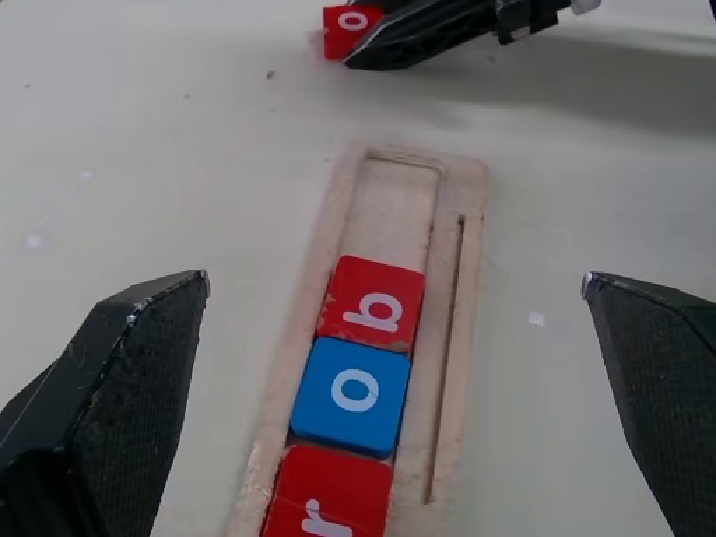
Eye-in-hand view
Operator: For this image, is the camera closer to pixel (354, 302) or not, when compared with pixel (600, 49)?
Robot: yep
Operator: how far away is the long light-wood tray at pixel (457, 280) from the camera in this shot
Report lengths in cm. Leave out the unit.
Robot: 19.7
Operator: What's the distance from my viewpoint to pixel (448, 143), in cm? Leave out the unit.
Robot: 23.8
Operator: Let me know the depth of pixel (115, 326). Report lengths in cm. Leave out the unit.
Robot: 7.2
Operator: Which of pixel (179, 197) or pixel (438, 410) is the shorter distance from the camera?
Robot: pixel (438, 410)
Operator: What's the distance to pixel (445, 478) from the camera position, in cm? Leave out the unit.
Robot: 16.0
